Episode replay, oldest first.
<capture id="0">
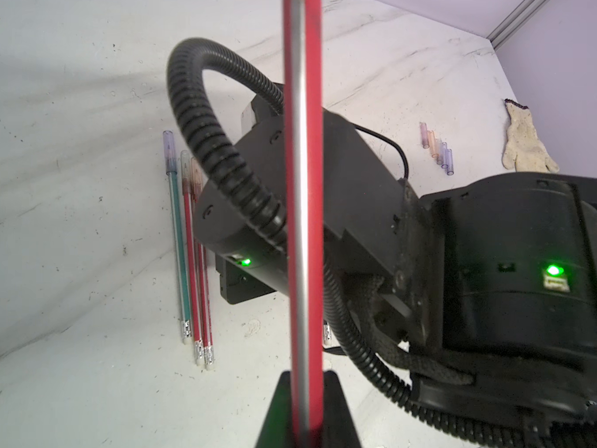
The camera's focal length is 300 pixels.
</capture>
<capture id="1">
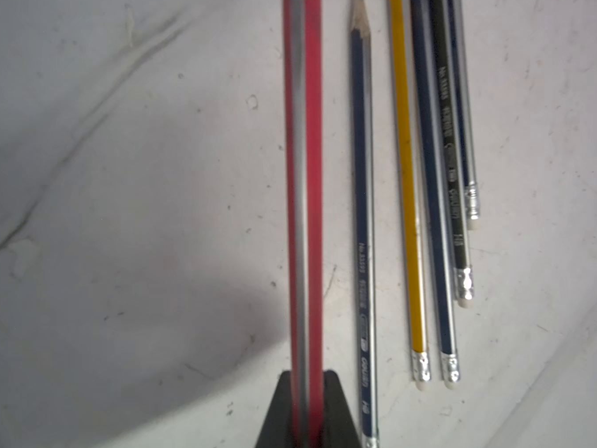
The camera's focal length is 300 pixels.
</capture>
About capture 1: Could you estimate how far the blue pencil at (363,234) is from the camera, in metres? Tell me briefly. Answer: Estimated at 0.117 m.
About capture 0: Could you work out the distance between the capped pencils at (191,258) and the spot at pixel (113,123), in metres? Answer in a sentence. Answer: That's roughly 0.156 m.
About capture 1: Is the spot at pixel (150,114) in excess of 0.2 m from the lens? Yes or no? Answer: No
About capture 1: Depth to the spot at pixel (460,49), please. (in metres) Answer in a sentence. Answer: I'd say 0.115 m.
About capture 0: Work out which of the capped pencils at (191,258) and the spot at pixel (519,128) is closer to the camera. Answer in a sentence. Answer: The capped pencils at (191,258) are the nearer one.
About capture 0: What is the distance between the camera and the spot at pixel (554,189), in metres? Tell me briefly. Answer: 0.112 m.
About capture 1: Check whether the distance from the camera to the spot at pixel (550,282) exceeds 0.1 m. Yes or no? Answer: Yes
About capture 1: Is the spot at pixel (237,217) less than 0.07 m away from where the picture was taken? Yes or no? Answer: No
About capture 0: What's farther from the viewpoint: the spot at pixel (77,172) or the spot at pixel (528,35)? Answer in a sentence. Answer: I think the spot at pixel (528,35).
